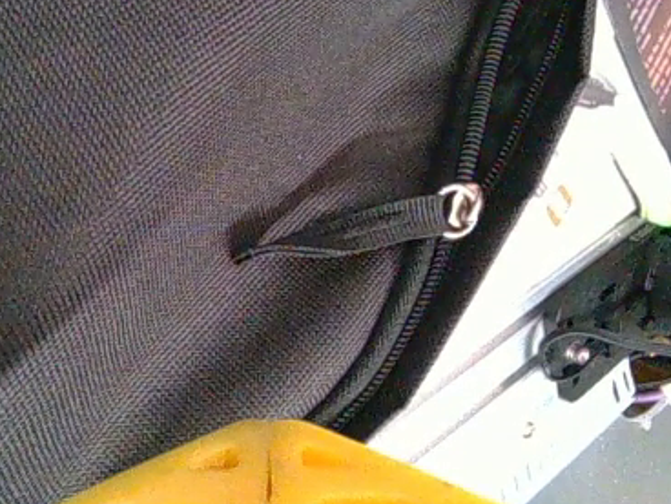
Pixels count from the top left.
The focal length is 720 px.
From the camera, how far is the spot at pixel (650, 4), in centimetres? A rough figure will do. about 37 centimetres
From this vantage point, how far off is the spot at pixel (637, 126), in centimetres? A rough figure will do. about 39 centimetres
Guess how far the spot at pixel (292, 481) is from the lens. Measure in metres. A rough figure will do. about 0.08 metres
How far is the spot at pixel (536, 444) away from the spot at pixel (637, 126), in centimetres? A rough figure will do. about 19 centimetres
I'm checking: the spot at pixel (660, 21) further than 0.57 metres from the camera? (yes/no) no
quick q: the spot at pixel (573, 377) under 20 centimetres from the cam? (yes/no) no
